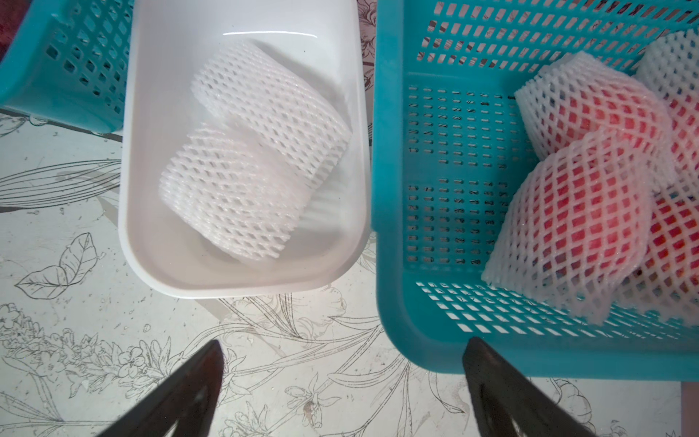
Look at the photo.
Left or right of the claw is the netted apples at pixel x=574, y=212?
right

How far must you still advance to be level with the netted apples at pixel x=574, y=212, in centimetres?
8.9

